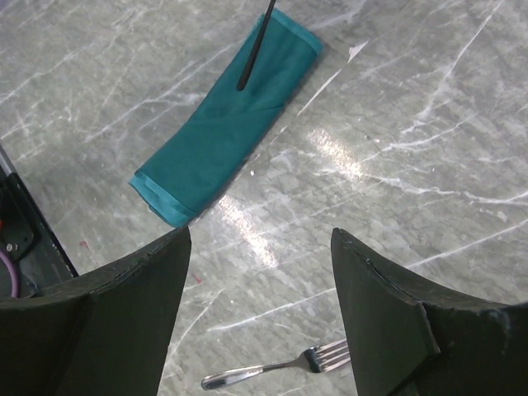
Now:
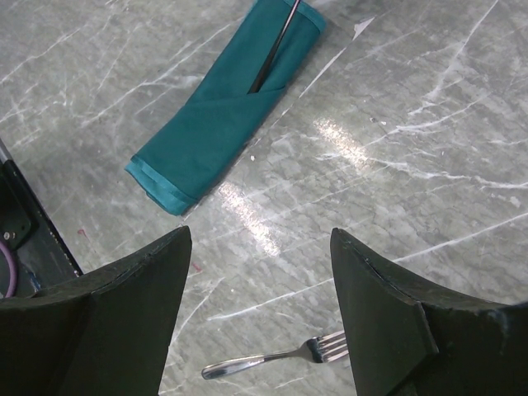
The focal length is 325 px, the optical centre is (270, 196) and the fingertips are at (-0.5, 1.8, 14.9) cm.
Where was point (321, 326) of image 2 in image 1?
[318, 337]
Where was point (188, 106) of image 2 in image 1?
[190, 122]
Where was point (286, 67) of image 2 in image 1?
[284, 86]
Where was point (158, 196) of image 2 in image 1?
[160, 210]
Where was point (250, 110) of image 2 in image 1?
[250, 127]
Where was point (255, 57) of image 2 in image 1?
[255, 77]
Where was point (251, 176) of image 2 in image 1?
[250, 191]
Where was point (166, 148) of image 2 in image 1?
[168, 163]
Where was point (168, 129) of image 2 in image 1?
[171, 145]
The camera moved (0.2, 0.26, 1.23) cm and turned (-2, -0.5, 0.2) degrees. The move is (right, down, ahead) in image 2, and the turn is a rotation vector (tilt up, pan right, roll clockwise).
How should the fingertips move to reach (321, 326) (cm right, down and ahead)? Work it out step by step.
Same point in image 1: (318, 337)
Lens distortion: small
Without the rotation = (318, 337) rotated by (2, 0.5, -0.2) degrees = (321, 324)
Parallax in y = 324 - 326 = -2 px, too small to triangulate
Depth by eye: about 29.9 cm
Right of the camera = (x - centre x) * depth / focal length = (321 - 270) * 29.9 / 325 = 4.7 cm
Down from the camera = (y - centre y) * depth / focal length = (326 - 196) * 29.9 / 325 = 12.0 cm
From the fingertips = (right, down, depth) - fingertips = (4.7, 12.0, 29.9) - (-0.5, 1.8, 14.9) = (5.2, 10.2, 15.0) cm
Between the fingers? no
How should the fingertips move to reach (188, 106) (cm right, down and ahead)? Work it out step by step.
Same point in image 1: (190, 122)
Lens distortion: small
Without the rotation = (190, 122) rotated by (2, 0.5, -0.2) degrees = (192, 110)
Parallax in x = 192 - 188 = 4 px, too small to triangulate
Depth by eye: about 33.8 cm
Right of the camera = (x - centre x) * depth / focal length = (188 - 270) * 33.8 / 325 = -8.5 cm
Down from the camera = (y - centre y) * depth / focal length = (106 - 196) * 33.8 / 325 = -9.4 cm
From the fingertips = (right, down, depth) - fingertips = (-8.5, -9.4, 33.8) - (-0.5, 1.8, 14.9) = (-8.0, -11.2, 18.9) cm
Between the fingers? no
